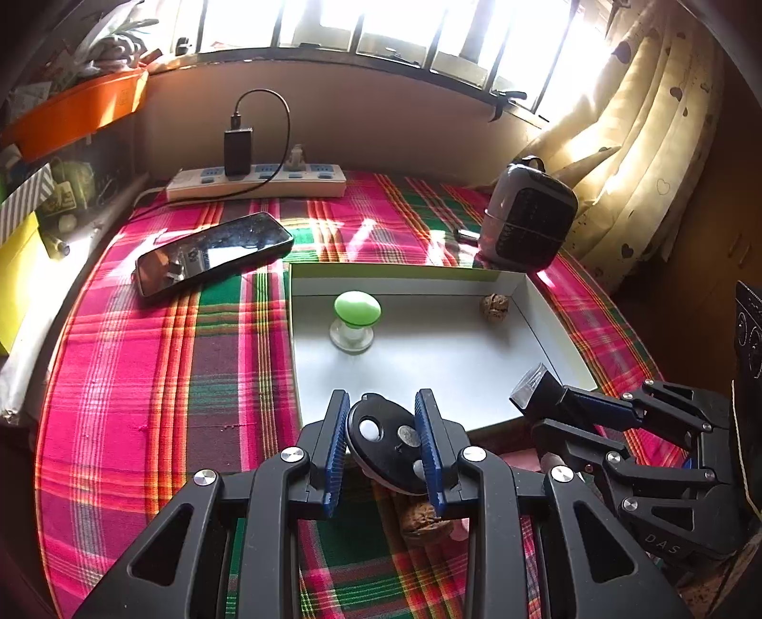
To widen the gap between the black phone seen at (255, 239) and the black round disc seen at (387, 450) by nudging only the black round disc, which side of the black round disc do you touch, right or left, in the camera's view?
left
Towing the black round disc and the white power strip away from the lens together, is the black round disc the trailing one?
yes
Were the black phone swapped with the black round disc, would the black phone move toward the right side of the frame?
yes
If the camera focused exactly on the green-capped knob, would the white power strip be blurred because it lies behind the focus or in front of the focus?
behind the focus
